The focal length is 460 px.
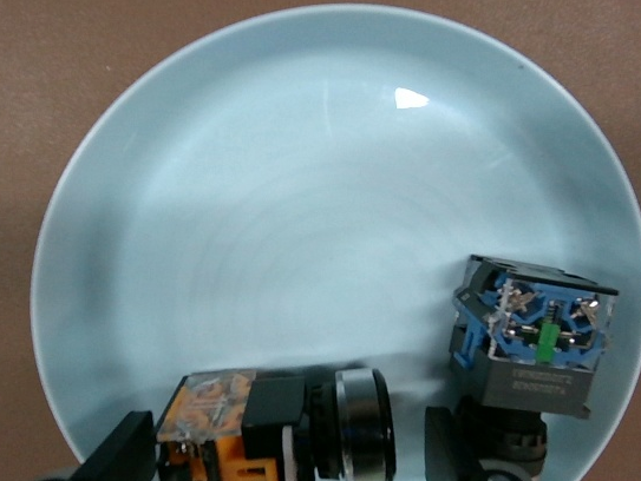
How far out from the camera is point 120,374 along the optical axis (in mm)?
151

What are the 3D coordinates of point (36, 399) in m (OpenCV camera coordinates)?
(-0.099, 0.055, 0.158)

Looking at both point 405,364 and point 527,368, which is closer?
point 527,368

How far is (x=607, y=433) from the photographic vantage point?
0.145m

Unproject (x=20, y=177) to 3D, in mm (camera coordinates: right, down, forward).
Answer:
(-94, -20, 143)

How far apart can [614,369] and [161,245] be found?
0.492 feet

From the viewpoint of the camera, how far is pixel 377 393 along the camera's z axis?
0.438 ft

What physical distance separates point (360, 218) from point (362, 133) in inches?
1.05

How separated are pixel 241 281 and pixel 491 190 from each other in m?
0.086

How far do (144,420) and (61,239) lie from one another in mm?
61

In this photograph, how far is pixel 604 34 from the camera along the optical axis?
0.460 ft

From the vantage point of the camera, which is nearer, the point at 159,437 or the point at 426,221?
the point at 159,437

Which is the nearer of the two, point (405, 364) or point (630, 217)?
point (630, 217)

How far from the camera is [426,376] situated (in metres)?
0.158

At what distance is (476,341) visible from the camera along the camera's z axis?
0.446ft

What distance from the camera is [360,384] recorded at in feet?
0.448

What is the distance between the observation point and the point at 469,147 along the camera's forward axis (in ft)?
0.470

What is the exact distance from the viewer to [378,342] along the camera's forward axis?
0.156 m

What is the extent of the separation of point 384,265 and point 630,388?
0.283 ft

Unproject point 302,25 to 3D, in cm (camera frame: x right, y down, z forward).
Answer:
(-0.5, -5.7, 12.0)

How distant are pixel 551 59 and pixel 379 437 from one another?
125 millimetres
